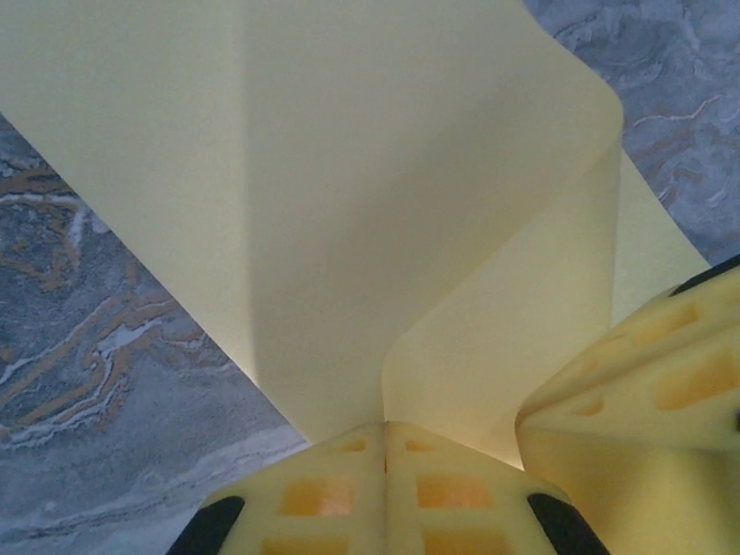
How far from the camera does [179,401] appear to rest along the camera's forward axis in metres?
0.09

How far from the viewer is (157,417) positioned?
8.5cm

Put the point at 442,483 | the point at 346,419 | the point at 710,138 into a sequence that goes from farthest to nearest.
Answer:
the point at 710,138 > the point at 346,419 > the point at 442,483

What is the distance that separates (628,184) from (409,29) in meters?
0.06

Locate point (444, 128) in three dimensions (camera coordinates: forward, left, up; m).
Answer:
(0.097, -0.015, 0.032)

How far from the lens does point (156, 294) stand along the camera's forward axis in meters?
0.09

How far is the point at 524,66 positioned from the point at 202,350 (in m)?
0.09

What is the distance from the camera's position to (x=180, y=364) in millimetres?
86

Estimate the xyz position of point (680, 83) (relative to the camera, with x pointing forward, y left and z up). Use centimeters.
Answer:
(11.2, -7.6, 4.9)

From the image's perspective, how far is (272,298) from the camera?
8.9 centimetres

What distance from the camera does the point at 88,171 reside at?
0.08m

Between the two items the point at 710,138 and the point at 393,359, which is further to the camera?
the point at 710,138

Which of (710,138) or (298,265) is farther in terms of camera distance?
(710,138)

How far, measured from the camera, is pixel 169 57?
0.09m

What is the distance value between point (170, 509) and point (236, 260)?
0.05 metres

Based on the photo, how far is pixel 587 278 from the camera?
0.10 meters

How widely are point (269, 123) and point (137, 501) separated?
76 millimetres

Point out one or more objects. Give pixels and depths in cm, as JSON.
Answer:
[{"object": "sheet", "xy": [348, 174], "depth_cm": 9.2}]
